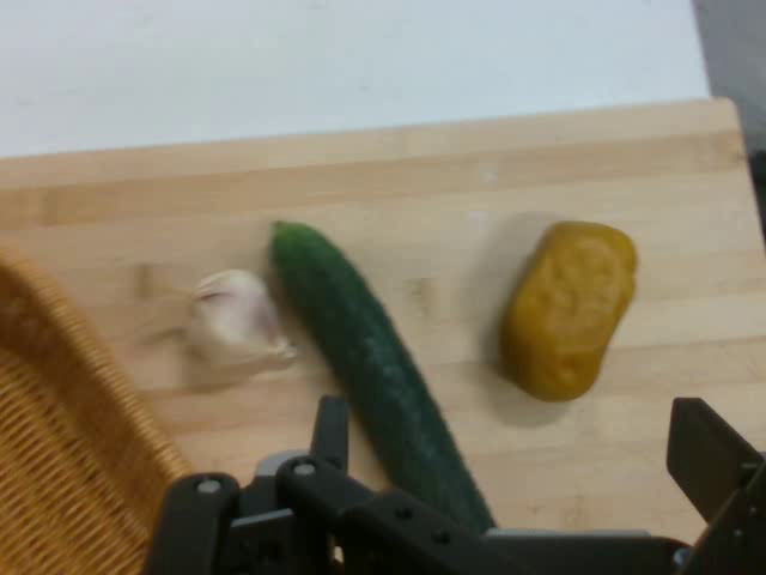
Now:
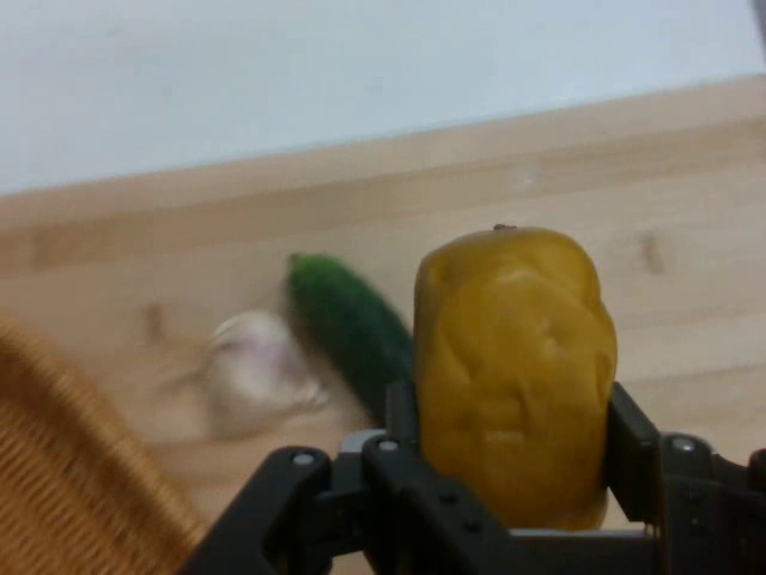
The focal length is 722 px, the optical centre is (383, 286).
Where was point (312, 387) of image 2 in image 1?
[283, 342]
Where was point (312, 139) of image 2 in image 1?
[302, 125]
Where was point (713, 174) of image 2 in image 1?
[657, 180]
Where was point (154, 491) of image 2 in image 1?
[133, 409]
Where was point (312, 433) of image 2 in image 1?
[281, 386]
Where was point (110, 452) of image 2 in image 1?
[97, 371]
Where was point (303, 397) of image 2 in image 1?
[274, 349]
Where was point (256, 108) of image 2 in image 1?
[253, 94]
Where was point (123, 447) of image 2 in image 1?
[109, 368]
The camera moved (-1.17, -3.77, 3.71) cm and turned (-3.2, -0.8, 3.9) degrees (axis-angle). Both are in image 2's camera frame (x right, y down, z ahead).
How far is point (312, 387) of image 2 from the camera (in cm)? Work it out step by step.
Match in image 1: (283, 342)
Lens distortion: small
With the camera's turn undone = (283, 342) rotated by (3.2, 0.8, -3.9) degrees = (296, 308)
Parallax in y = 308 - 387 = -79 px
Pixels from centre = 308 - 286 = 22 px
Depth = (focal length · move down - pixels from centre · move ahead) / parallax = (722 · (-3.77) - 22 · 3.71) / (-79) = (-2721.94 - 81.62) / (-79) = -2803.56 / (-79) = 35.5 cm
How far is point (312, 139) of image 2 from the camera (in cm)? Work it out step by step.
Match in image 1: (302, 125)
Lens distortion: small
With the camera's turn undone = (302, 125) rotated by (3.2, 0.8, -3.9) degrees = (299, 88)
Parallax in y = 88 - 139 = -51 px
Pixels from centre = 88 - 286 = -198 px
Depth = (focal length · move down - pixels from centre · move ahead) / parallax = (722 · (-3.77) - (-198) · 3.71) / (-51) = (-2721.94 - (-734.58)) / (-51) = -1987.36 / (-51) = 39.0 cm
